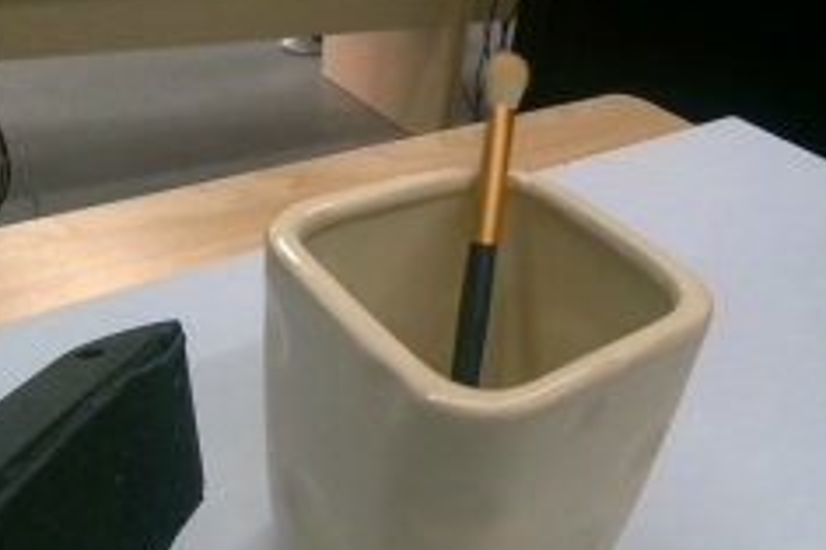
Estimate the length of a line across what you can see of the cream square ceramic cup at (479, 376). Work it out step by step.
Actual size ≈ 12.3 cm
Edge pixels: (274, 514), (664, 253)
Size in pixels = sqrt((664 - 274)^2 + (514 - 253)^2) = 469 px
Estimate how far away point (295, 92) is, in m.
2.14
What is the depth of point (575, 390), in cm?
14.1
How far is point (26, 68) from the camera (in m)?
1.99
